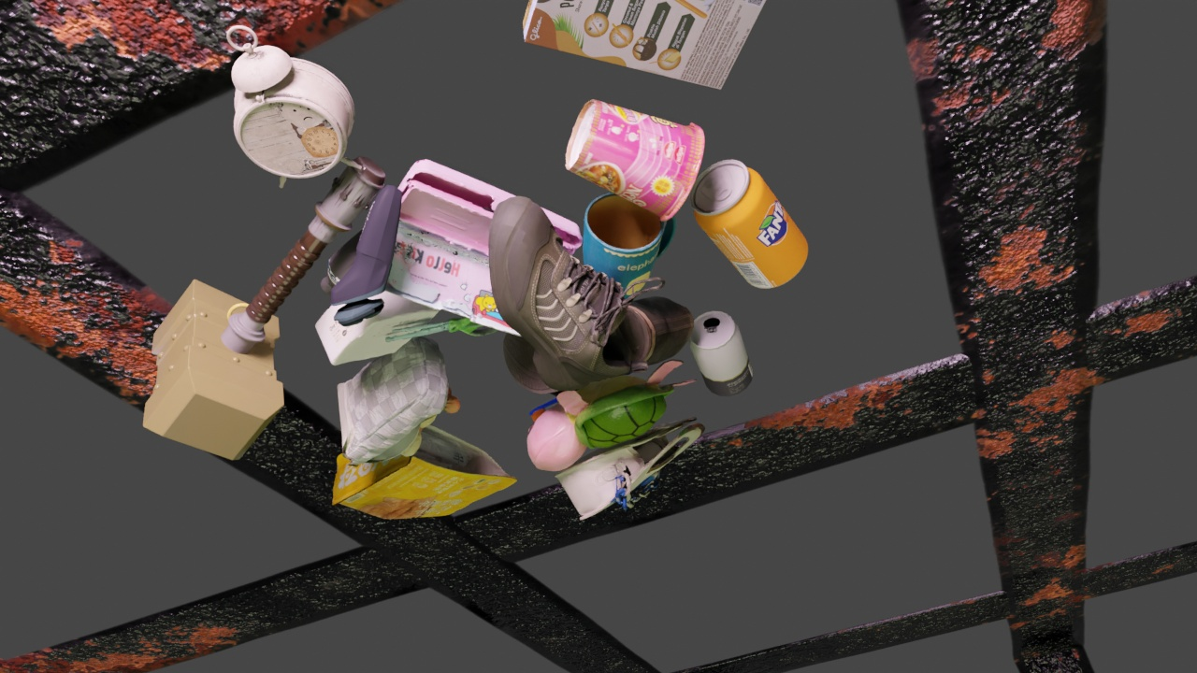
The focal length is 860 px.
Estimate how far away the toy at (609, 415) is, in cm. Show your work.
Edge pixels: (527, 441), (693, 381)
Real size across the view ≈ 22.4 cm
Apparent size = √((693 - 527)² + (441 - 381)²) = 177 px
Distance from the camera = focal length × real size / apparent size = 860 × 22.4 / 177 = 108.8 cm
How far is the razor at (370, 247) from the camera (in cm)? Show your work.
Edge pixels: (385, 185), (353, 325)
Real size across the view ≈ 13.8 cm
Apparent size = √((385 - 353)² + (325 - 185)²) = 144 px
Distance from the camera = focal length × real size / apparent size = 860 × 13.8 / 144 = 82.4 cm
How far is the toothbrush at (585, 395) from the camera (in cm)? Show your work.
Edge pixels: (535, 420), (628, 375)
Real size across the view ≈ 14.0 cm
Apparent size = √((628 - 535)² + (420 - 375)²) = 103 px
Distance from the camera = focal length × real size / apparent size = 860 × 14.0 / 103 = 116.9 cm
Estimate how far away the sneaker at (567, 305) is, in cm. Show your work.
Edge pixels: (505, 200), (614, 376)
Real size across the view ≈ 20.8 cm
Apparent size = √((614 - 505)² + (376 - 200)²) = 207 px
Distance from the camera = focal length × real size / apparent size = 860 × 20.8 / 207 = 86.4 cm
